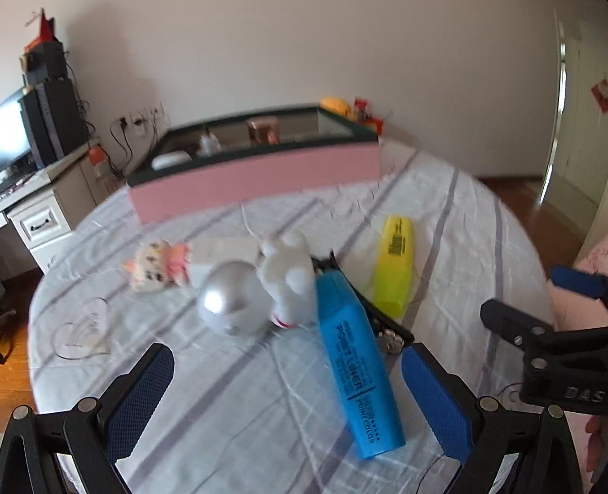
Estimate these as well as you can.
How far away does the yellow highlighter at pixel (394, 264) sit from the point where this was shot in mm? Roughly is fine. Answer in JSON.

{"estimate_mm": 179}

Give an estimate of the distance between the spot at pixel (254, 60) and the blue highlighter at pixel (357, 370). Use mm. Roughly is fine. Answer in JSON.

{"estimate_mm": 1414}

distance the small bottle at pixel (208, 143) and the copper-coloured cup at pixel (263, 130)
Use mm. Roughly is fine. Answer in JSON.

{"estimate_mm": 88}

Is distance camera to the blue highlighter at pixel (357, 370) smaller than 200 millimeters? Answer in JSON.

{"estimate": true}

More than 700 millimeters between the camera and the copper-coloured cup at pixel (263, 130)? Answer in JSON.

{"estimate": false}

Camera-to-spot at pixel (380, 491) range in mm? Roughly is fine. Answer in JSON.

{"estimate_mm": 81}

Checking: how far is the spot at pixel (52, 291) from my camera right now in mm? Roughly is fine. Answer in JSON.

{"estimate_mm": 186}

